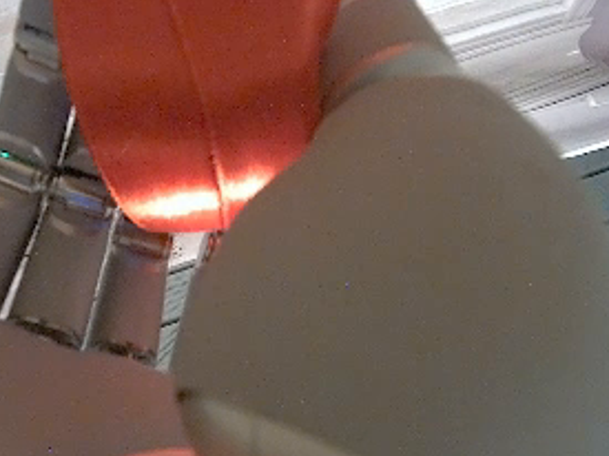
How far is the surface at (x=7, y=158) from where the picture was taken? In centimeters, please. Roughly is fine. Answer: 9cm
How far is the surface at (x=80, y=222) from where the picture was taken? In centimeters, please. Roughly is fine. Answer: 10cm
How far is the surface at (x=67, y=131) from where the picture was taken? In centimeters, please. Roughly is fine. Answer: 10cm
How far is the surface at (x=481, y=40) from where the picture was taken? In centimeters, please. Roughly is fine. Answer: 72cm
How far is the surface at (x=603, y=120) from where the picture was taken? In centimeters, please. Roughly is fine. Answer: 90cm
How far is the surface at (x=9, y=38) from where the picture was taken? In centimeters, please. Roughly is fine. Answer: 45cm
